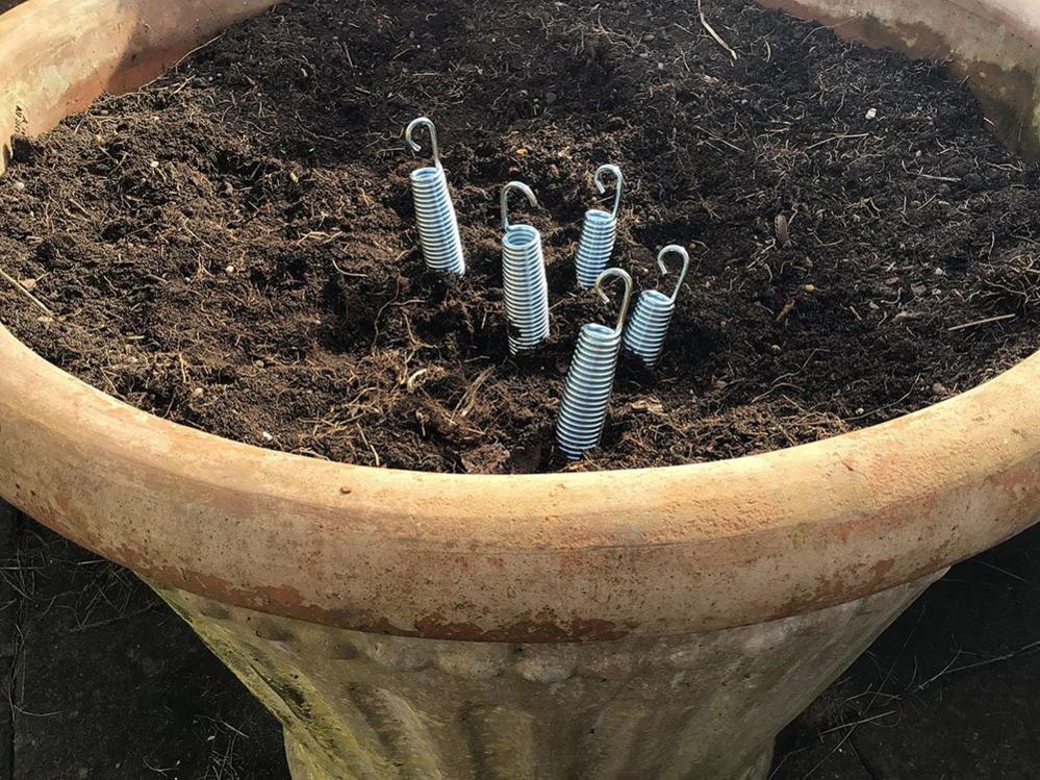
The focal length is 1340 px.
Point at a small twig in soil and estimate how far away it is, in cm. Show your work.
Pixel: (983, 322)
Edges: (946, 329), (1017, 315)
Size in the image = √((1017 − 946)² + (329 − 315)²) = 72 px
Actual size ≈ 4.0 cm
Depth = focal length × actual size ÷ size in the image = 1340 × 4.0 ÷ 72 = 74.4 cm
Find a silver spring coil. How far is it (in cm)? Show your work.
Pixel: (591, 378)
Edges: (568, 459), (620, 270)
Size in the image = √((620 − 568)² + (459 − 270)²) = 196 px
Actual size ≈ 10.3 cm
Depth = focal length × actual size ÷ size in the image = 1340 × 10.3 ÷ 196 = 70.4 cm
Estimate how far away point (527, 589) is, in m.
0.558
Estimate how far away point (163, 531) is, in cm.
58.0
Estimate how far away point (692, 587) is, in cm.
56.4
